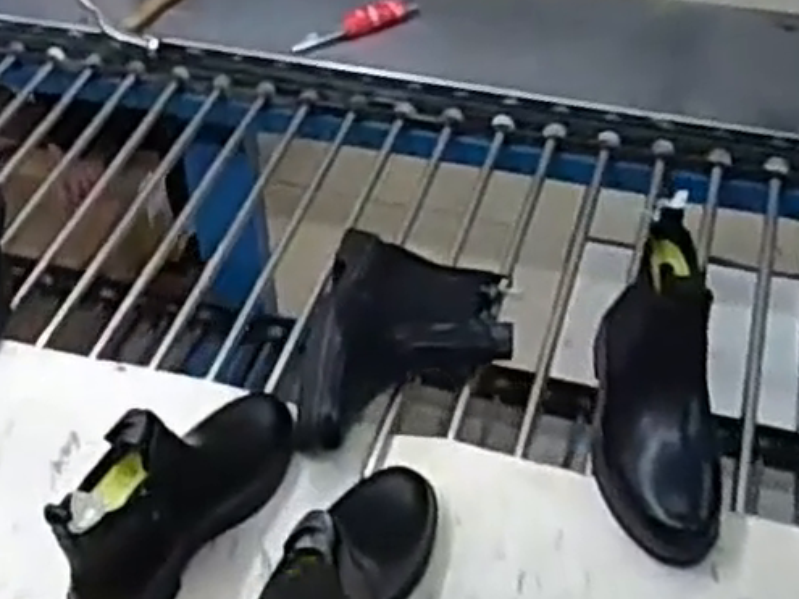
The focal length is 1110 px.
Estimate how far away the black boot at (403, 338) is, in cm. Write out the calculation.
Opposite edges: (294, 344), (512, 344)
Physical span ~ 19.6 cm
Span in pixels = 512 - 294 = 218 px
Depth = focal length * physical span / span in pixels = 1110 * 19.6 / 218 = 99.8 cm
